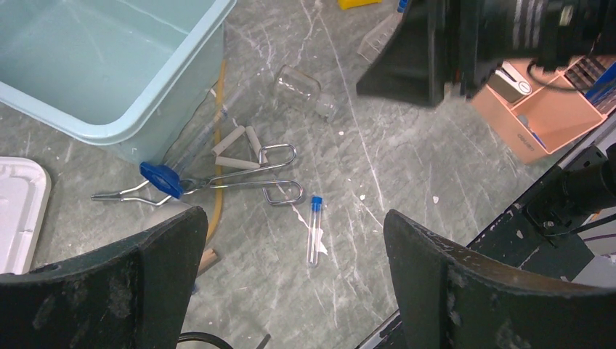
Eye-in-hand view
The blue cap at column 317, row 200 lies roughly 9.6 in from the fingertips.
